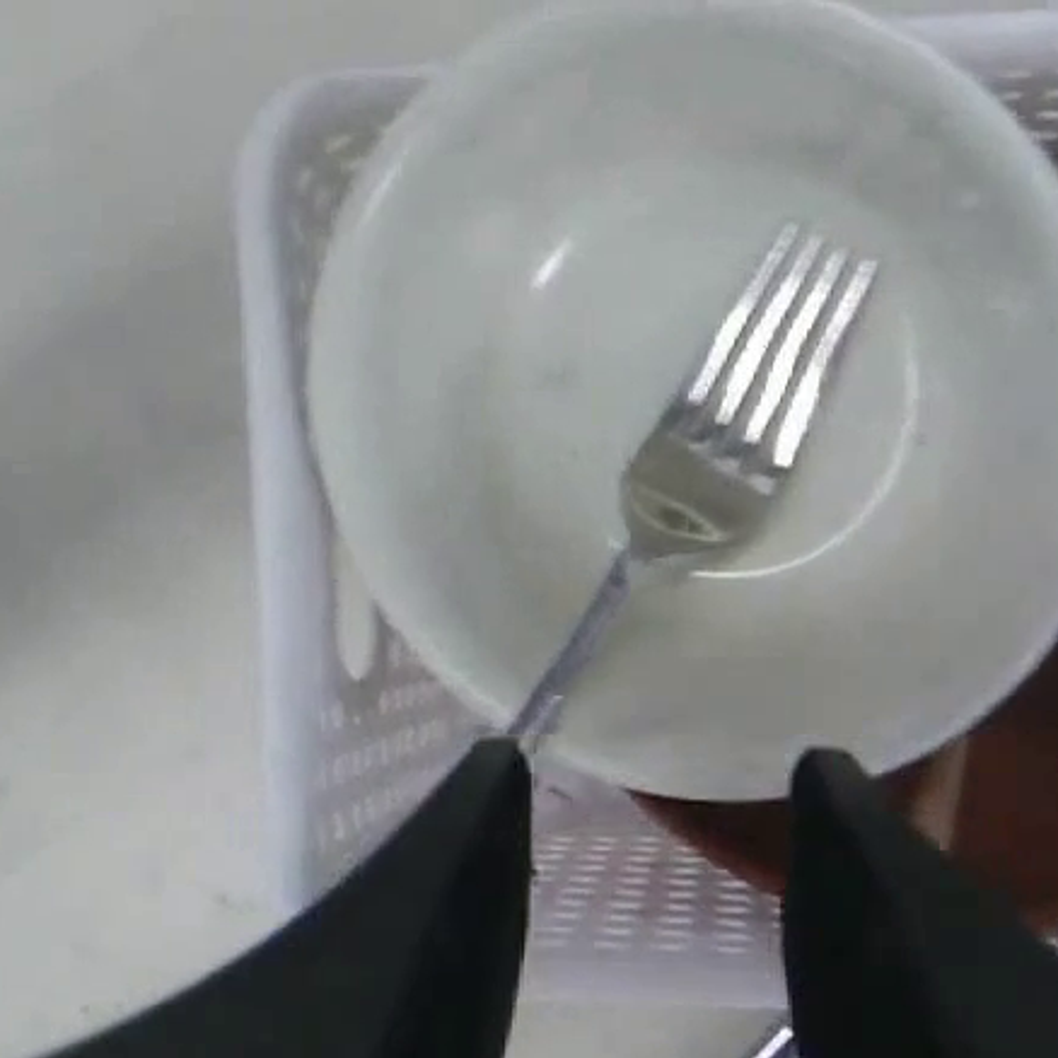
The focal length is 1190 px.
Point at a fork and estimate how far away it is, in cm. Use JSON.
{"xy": [704, 481], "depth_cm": 22.5}
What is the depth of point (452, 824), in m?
0.10
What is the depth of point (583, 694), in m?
0.21
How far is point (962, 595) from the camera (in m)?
0.20
